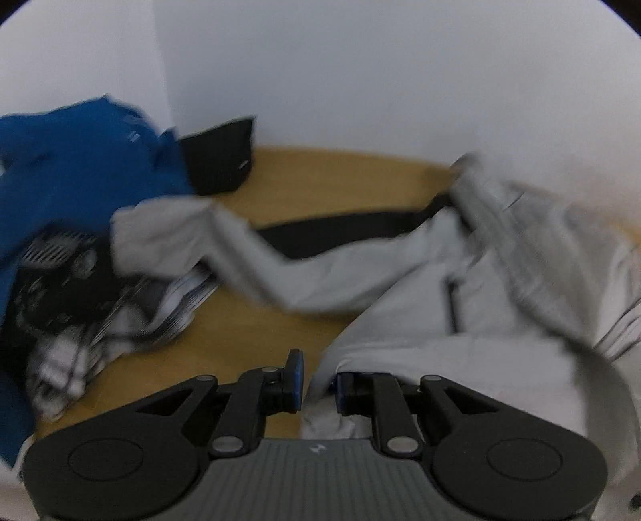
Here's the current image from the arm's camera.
distance camera to the point at x=313, y=340	29.4 cm
the point at x=256, y=459/the point at x=437, y=184 closer to camera	the point at x=256, y=459
farther item, the point at x=198, y=247 vs the point at x=182, y=418	the point at x=198, y=247
distance the point at x=277, y=35 to the point at x=198, y=247	52.5 cm
